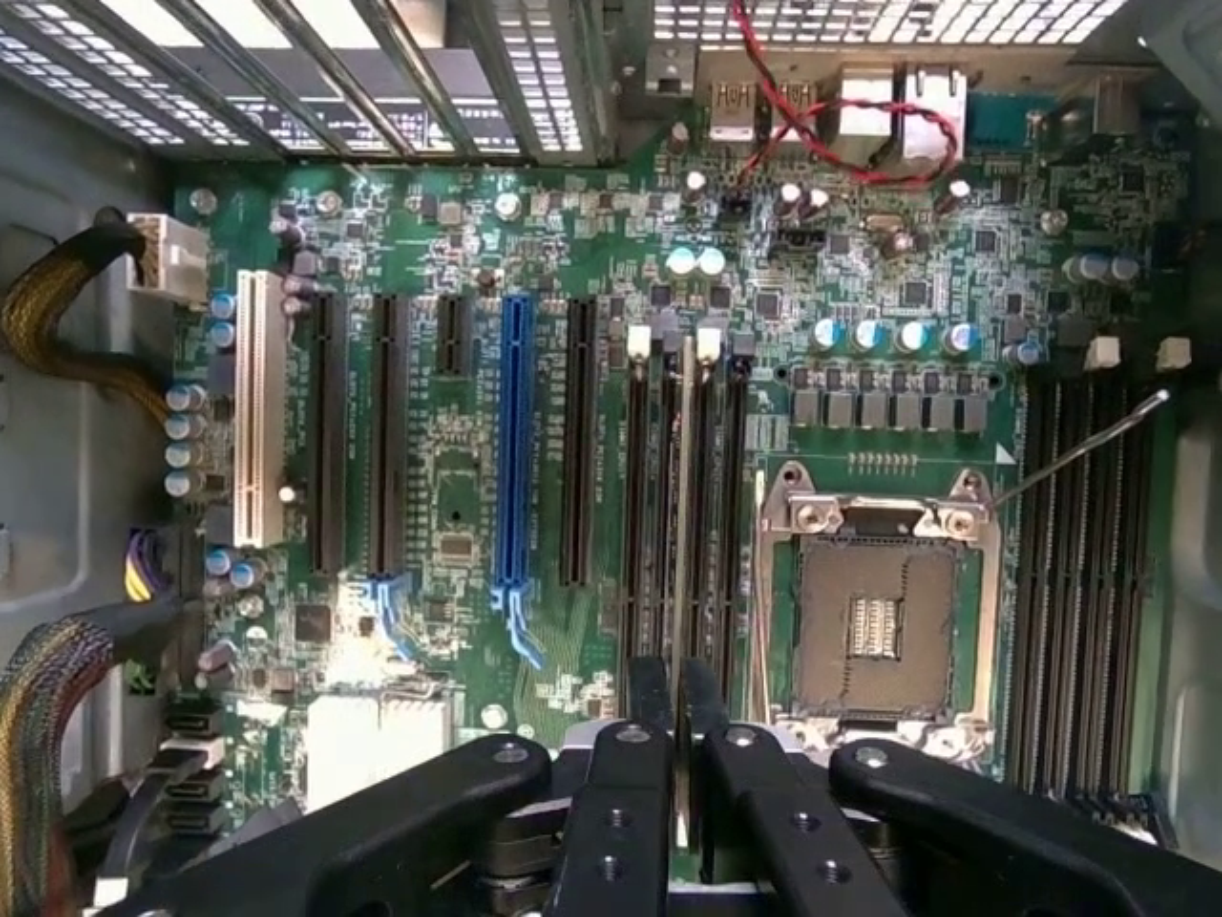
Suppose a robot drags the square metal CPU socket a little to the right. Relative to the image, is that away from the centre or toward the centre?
away from the centre
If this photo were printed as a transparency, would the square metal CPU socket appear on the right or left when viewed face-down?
left
